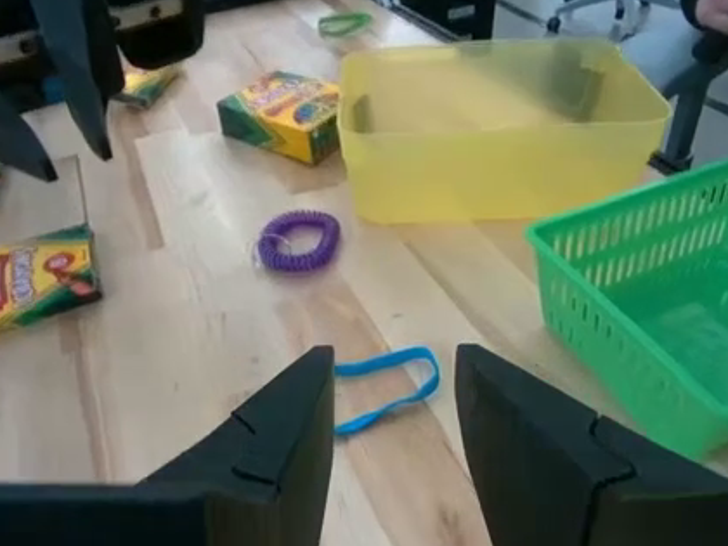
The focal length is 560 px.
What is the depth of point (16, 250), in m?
0.343
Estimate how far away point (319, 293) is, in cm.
31.2
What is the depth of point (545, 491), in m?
0.070
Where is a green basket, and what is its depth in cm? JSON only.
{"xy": [716, 281], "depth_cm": 30.1}
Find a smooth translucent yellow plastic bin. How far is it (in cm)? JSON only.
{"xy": [448, 165], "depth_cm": 31.9}
